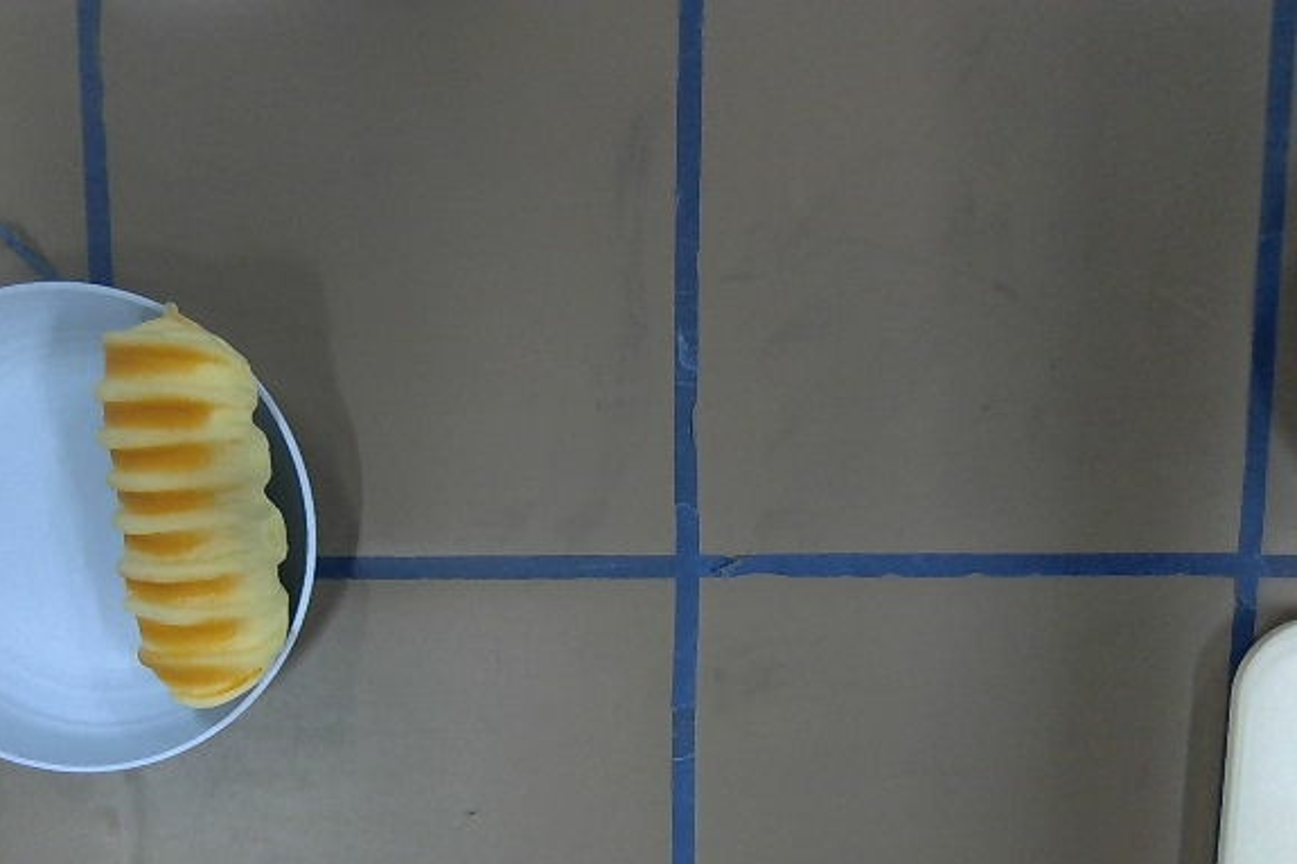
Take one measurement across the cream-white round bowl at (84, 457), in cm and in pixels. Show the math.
Real size ~ 19.8 cm
Opposite edges: (84, 285), (84, 770)
Size in pixels = 770 - 285 = 485 px
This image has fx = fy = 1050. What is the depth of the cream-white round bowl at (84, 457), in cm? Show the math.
Depth = focal length * real size / size in pixels = 1050 * 19.8 / 485 = 42.9 cm
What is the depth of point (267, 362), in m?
0.441
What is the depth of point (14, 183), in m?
0.434
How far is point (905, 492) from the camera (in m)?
0.445
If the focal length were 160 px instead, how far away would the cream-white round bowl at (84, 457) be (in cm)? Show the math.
Depth = focal length * real size / size in pixels = 160 * 19.8 / 485 = 6.5 cm
